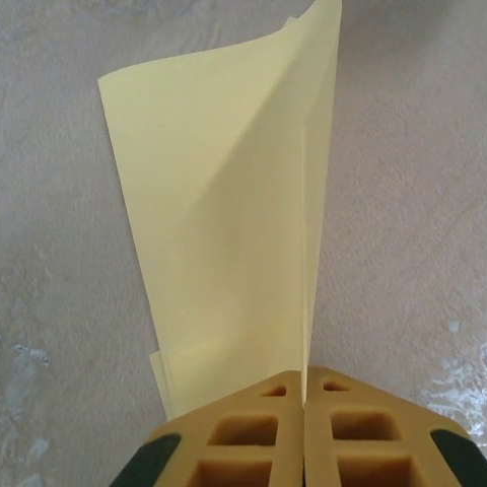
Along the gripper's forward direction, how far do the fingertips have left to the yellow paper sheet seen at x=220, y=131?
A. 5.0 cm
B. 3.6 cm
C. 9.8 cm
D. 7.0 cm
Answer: D
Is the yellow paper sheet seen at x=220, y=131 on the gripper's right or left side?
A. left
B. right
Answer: A
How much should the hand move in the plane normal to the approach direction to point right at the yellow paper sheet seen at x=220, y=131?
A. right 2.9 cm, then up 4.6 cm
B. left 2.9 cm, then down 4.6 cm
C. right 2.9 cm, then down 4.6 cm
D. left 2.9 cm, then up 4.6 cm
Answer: D
